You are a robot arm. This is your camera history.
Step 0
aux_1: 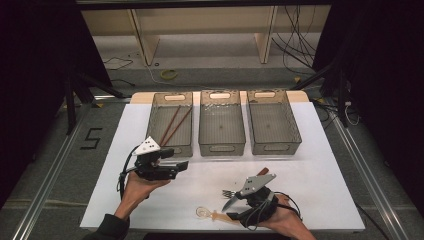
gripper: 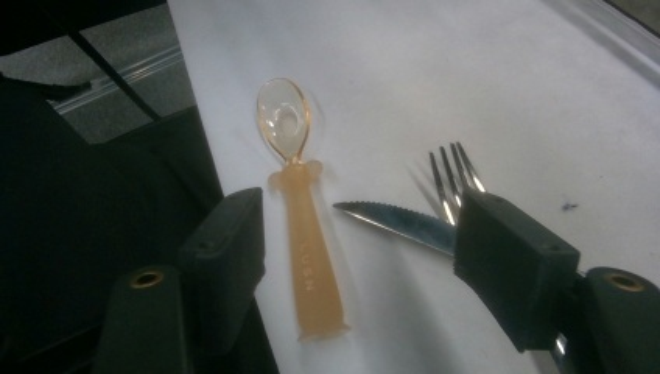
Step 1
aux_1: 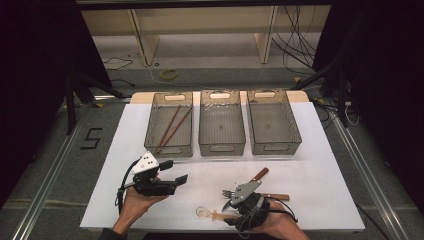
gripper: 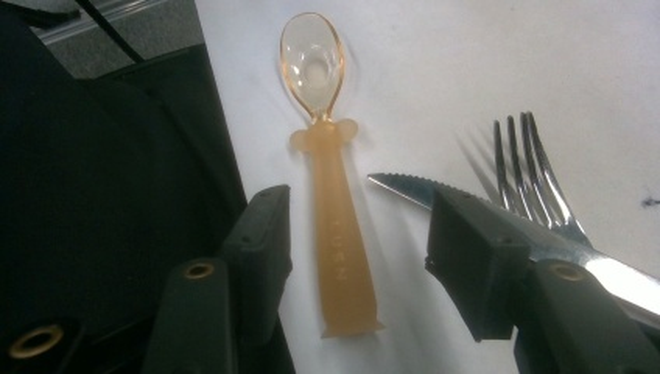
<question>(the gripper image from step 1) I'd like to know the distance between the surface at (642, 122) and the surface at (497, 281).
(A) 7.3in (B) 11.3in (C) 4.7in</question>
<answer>(C) 4.7in</answer>
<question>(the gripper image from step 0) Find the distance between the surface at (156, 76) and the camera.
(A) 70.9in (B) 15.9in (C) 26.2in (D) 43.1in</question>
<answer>(D) 43.1in</answer>
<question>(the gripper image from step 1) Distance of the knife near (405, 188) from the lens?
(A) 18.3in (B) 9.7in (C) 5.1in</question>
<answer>(C) 5.1in</answer>
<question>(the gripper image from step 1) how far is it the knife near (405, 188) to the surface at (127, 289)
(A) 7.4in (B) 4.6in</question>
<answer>(B) 4.6in</answer>
